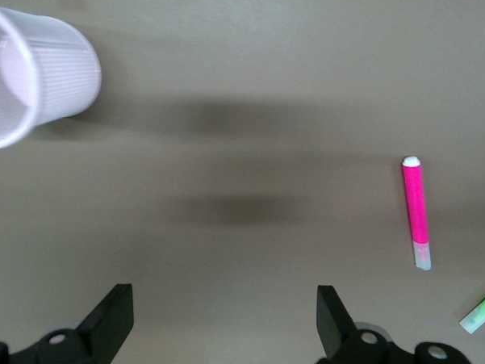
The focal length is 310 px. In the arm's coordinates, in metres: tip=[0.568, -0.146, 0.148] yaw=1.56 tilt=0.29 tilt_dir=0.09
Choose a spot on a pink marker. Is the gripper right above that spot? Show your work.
Pink marker: pixel (412, 169)
Going straight down, the gripper lands at: (229, 181)
Gap right in the picture ≈ 0.176 m
Gap up in the picture ≈ 0.009 m
Picture right, in the arm's axes = (cos(yaw), sin(yaw)) = (cos(1.56), sin(1.56)) = (0.011, 1.000)
Picture up, in the arm's axes = (-sin(yaw), cos(yaw)) = (-1.000, 0.011)
Move = gap right × picture right + gap up × picture up = 0.176 × (0.011, 1.000) + 0.009 × (-1.000, 0.011) = (-0.007, 0.176) m
New position = tip + move = (0.568, -0.146) + (-0.007, 0.176) = (0.561, 0.030) m
Length of the move = √((-0.007)² + 0.176²) = 0.176 m
Lined up (within 0.02 m)? 0.176 ≥ 0.02, so no
